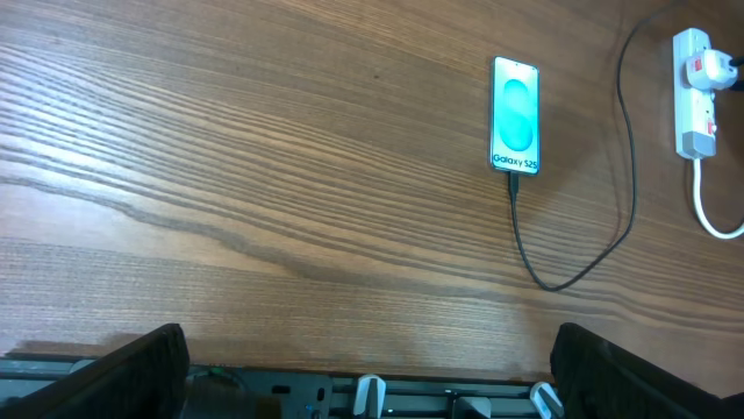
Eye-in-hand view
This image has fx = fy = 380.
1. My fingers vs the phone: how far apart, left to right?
right: 17.6cm
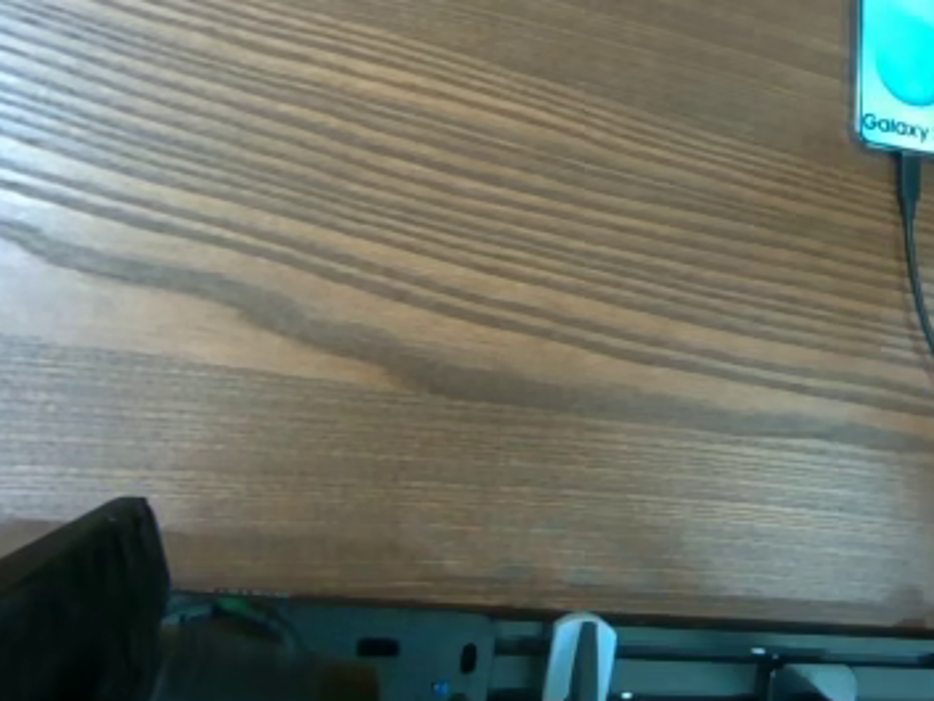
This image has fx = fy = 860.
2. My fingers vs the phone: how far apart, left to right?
right: 17.6cm
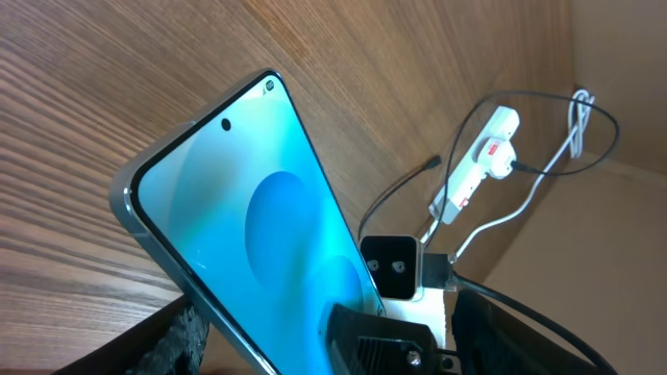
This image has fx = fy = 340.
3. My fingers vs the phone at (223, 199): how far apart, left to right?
left: 2.8cm
